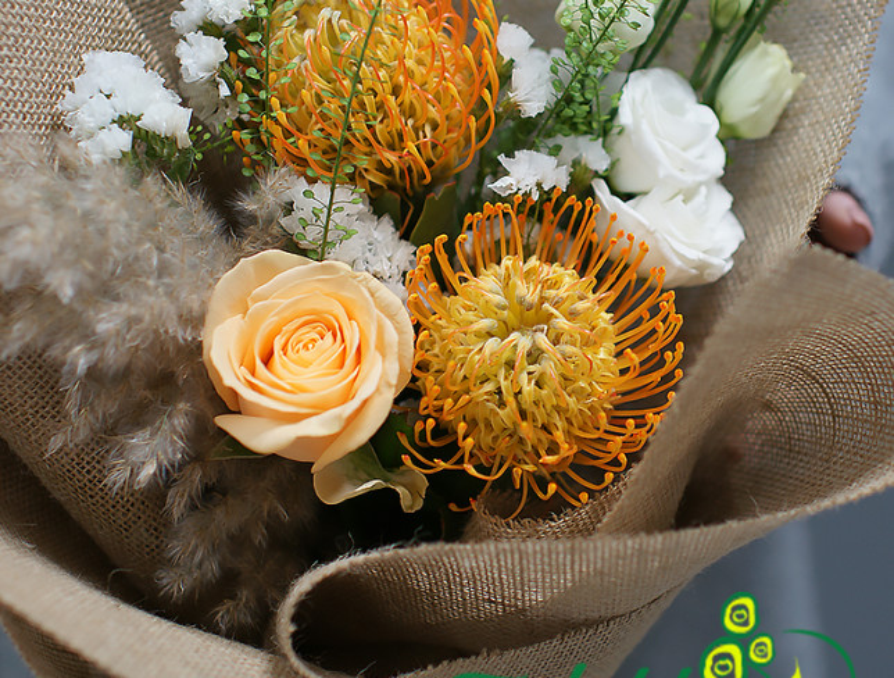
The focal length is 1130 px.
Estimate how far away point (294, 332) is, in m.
0.325
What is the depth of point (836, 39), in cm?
39.5
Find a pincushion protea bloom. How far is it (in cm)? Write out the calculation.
Pixel: (540, 350)
Opposite edges: (540, 498), (557, 192)
Size in the image = √((557 - 540)² + (498 - 192)²) = 306 px
Physical size ≈ 9.0 cm
Distance = focal length × physical size / size in the image = 1130 × 9.0 / 306 = 33.2 cm
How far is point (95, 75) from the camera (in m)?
0.339
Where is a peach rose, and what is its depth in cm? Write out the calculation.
Pixel: (306, 356)
Opposite edges: (231, 270), (372, 434)
Size in the image = √((372 - 231)² + (434 - 270)²) = 216 px
Physical size ≈ 6.1 cm
Distance = focal length × physical size / size in the image = 1130 × 6.1 / 216 = 31.9 cm
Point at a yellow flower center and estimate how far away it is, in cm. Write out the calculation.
Pixel: (522, 359)
Opposite edges: (500, 261), (547, 459)
Size in the image = √((547 - 500)² + (459 - 261)²) = 204 px
Physical size ≈ 5.8 cm
Distance = focal length × physical size / size in the image = 1130 × 5.8 / 204 = 32.1 cm
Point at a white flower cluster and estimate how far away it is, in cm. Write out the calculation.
Pixel: (671, 179)
Opposite edges: (646, 71), (696, 282)
Size in the image = √((696 - 646)² + (282 - 71)²) = 217 px
Physical size ≈ 7.2 cm
Distance = focal length × physical size / size in the image = 1130 × 7.2 / 217 = 37.5 cm
